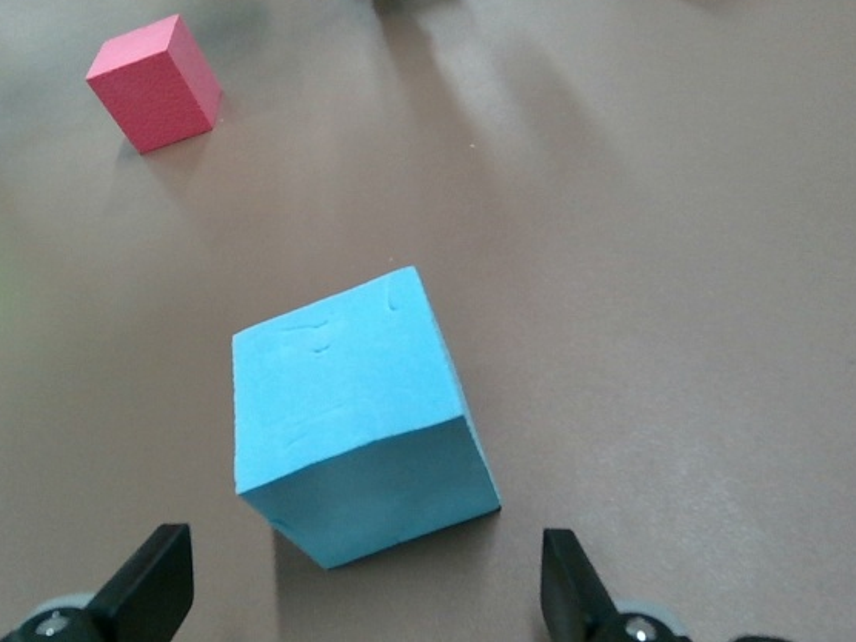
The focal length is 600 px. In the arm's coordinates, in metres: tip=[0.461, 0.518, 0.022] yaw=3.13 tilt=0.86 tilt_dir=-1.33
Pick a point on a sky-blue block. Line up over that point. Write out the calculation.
Sky-blue block: pixel (362, 459)
Where the gripper would land: (406, 577)
Error right in the image: about 0.004 m
Error up in the image: about 0.014 m
Image right, in the arm's axes = (cos(yaw), sin(yaw)) = (cos(3.13), sin(3.13)) = (-1.000, 0.012)
Image up, in the arm's axes = (-sin(yaw), cos(yaw)) = (-0.012, -1.000)
Move = error right * image right + error up * image up = 0.004 * (-1.000, 0.012) + 0.014 * (-0.012, -1.000) = (-0.004, -0.014) m
New position = tip + move = (0.461, 0.518) + (-0.004, -0.014) = (0.457, 0.504) m
Length of the move = sqrt((-0.004)^2 + (-0.014)^2) = 0.015 m
Lined up to begin with (within 0.02 m)? 0.015 < 0.02, so yes
